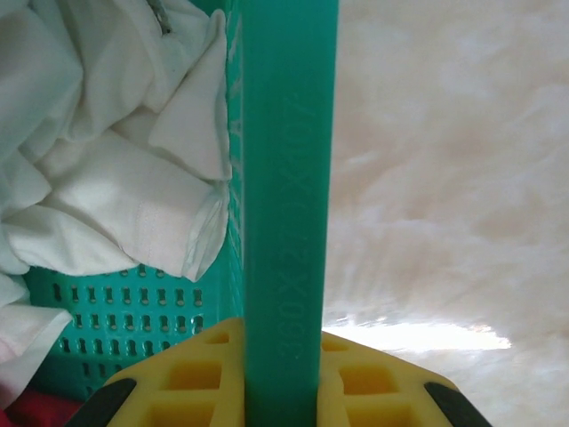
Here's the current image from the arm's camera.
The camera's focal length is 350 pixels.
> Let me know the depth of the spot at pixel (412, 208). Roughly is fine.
17 cm.
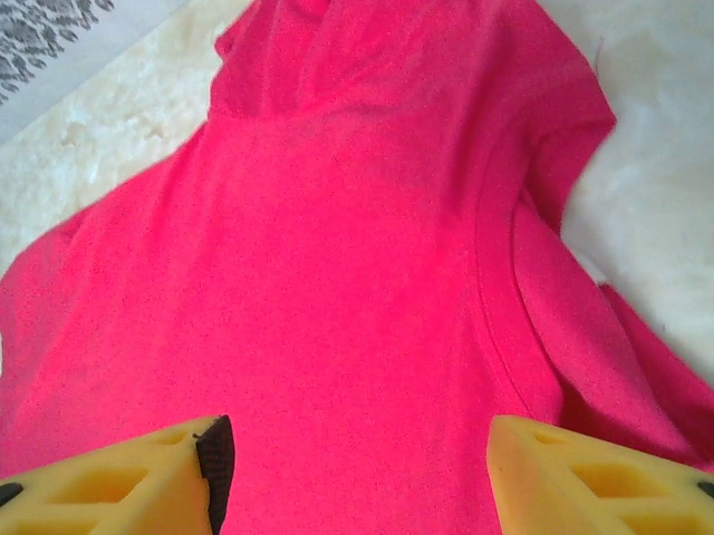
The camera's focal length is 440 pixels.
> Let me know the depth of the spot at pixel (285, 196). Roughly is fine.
28 cm.
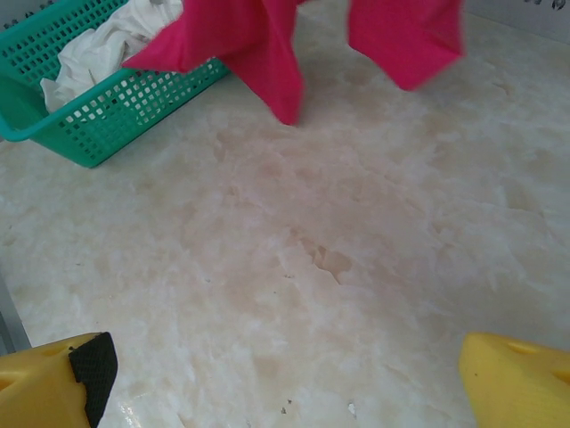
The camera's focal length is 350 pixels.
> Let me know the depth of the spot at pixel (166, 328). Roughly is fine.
34 cm.
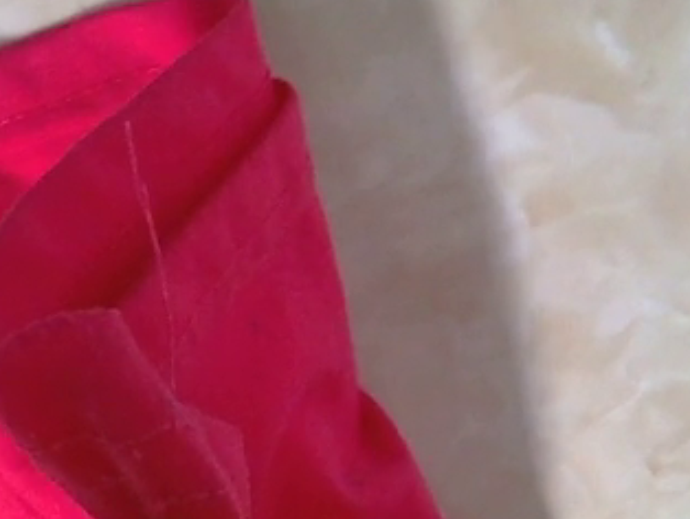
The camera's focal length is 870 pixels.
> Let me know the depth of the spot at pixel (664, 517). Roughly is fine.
29 cm.
